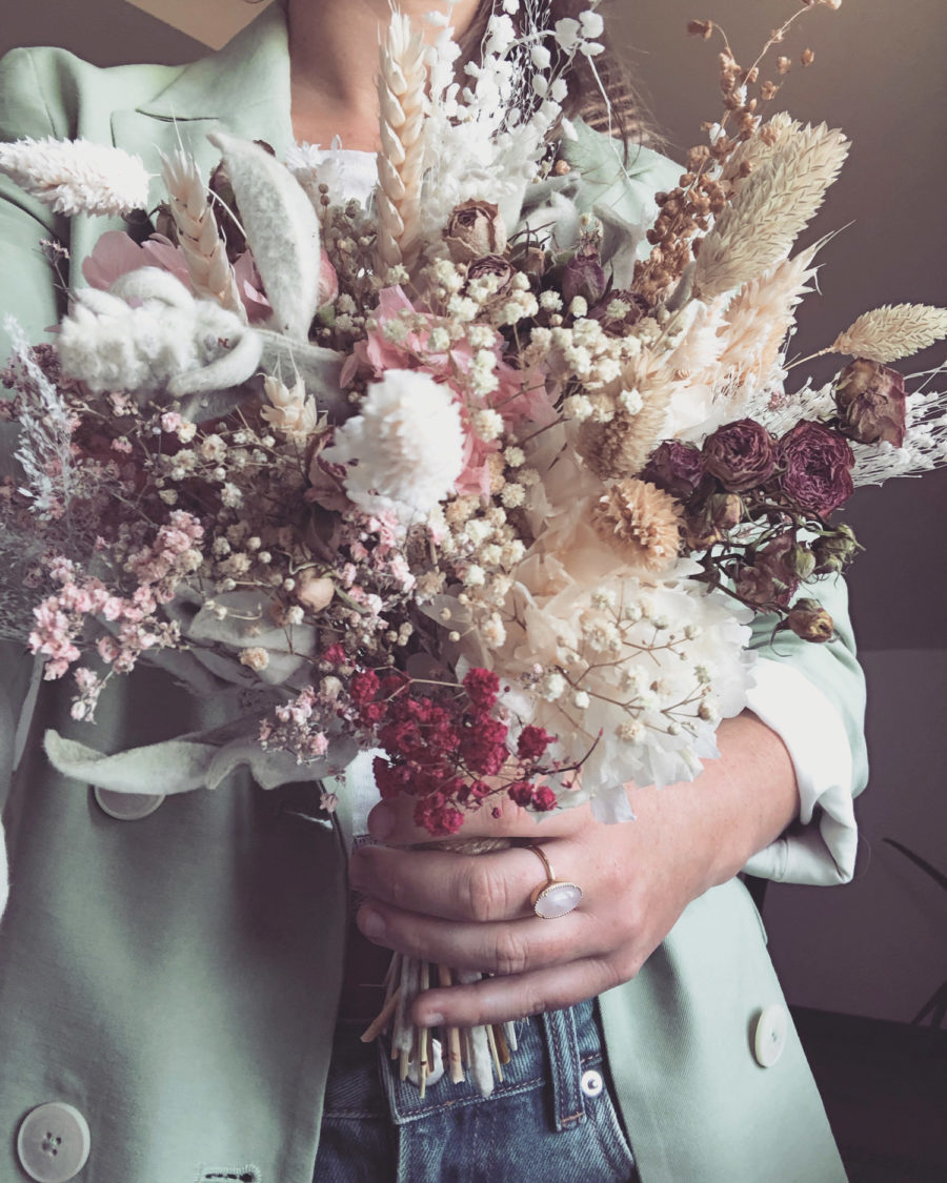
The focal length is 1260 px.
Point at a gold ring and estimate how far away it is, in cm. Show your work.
Pixel: (552, 890)
Edge pixels: (534, 842), (562, 915)
Size in pixels = √((562 − 534)² + (915 − 842)²) = 78 px
Actual size ≈ 2.9 cm
Distance = focal length × actual size ÷ size in pixels = 1260 × 2.9 ÷ 78 = 46.8 cm
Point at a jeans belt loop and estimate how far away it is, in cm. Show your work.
Pixel: (565, 1068)
Edge pixels: (559, 1011), (569, 1128)
Size in pixels = √((569 − 559)² + (1128 − 1011)²) = 117 px
Actual size ≈ 4.9 cm
Distance = focal length × actual size ÷ size in pixels = 1260 × 4.9 ÷ 117 = 52.8 cm
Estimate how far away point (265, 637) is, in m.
0.396
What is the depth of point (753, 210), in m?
0.374
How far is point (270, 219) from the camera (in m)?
0.389
